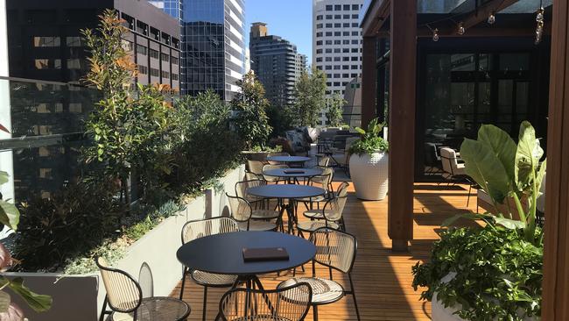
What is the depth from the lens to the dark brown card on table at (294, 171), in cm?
735.5
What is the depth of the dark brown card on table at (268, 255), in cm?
317.6
